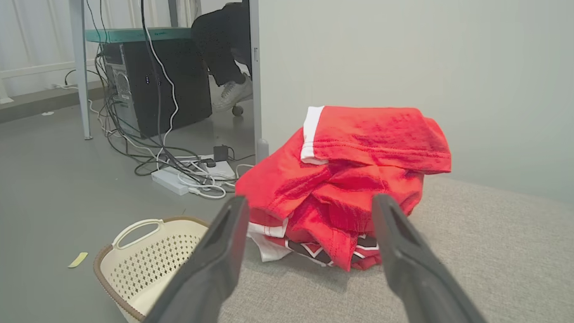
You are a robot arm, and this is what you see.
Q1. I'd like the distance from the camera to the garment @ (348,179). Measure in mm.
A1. ~283 mm

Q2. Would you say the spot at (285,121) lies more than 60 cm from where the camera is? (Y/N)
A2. Y

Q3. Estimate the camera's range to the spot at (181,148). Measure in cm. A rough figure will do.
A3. ~159 cm

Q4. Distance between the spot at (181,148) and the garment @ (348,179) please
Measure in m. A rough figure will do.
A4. ~1.43 m

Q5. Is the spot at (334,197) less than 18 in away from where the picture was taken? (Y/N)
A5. Y

